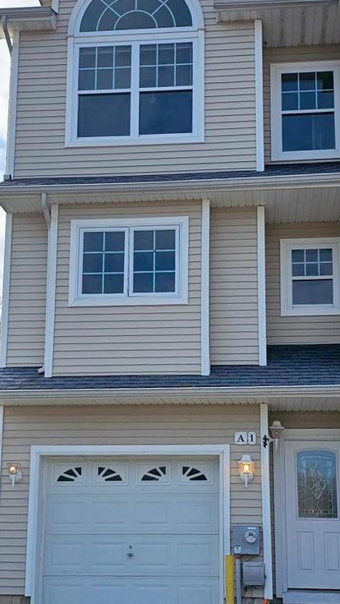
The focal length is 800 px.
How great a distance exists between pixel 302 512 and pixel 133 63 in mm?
7352

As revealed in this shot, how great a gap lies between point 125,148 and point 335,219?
3410mm

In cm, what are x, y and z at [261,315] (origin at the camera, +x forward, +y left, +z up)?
(1163, -133, -20)

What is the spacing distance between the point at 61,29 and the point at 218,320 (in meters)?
5.39

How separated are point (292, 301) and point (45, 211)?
3.99 metres

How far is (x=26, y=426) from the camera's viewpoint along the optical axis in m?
11.5

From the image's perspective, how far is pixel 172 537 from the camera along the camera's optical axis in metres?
11.1

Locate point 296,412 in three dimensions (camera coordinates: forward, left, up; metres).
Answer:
(11.79, -1.87, -1.64)

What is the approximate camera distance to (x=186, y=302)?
38.1ft

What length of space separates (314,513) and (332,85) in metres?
6.72

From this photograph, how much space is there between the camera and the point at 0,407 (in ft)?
38.0

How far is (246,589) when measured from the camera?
34.2ft

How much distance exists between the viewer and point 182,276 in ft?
38.5

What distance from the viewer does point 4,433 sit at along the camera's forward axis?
11523 millimetres

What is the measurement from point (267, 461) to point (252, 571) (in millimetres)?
1508

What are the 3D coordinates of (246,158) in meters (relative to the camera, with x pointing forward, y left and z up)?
(12.11, -1.15, 2.13)

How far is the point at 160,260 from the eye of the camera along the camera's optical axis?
1190 cm

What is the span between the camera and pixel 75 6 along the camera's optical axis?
13143 mm
